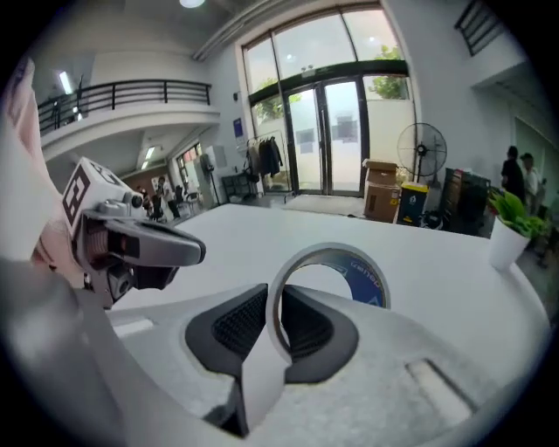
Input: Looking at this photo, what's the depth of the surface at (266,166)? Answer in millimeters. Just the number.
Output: 2704
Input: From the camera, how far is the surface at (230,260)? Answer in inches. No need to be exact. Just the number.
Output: 13
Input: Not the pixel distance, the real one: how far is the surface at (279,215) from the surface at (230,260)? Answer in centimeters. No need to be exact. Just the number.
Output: 25
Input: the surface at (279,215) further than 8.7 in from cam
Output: yes
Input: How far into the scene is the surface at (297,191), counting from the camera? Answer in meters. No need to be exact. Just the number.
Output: 3.21
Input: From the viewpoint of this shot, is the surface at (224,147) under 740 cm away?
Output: yes
